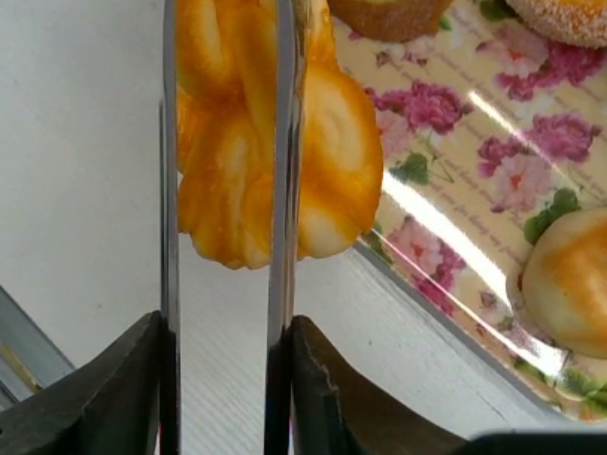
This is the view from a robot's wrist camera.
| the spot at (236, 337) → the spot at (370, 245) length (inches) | 4 |
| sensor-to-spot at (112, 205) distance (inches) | 14 |
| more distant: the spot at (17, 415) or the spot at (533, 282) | spot at (533, 282) |
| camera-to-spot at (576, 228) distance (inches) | 12 |
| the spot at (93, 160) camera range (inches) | 14 |
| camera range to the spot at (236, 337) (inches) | 13 |
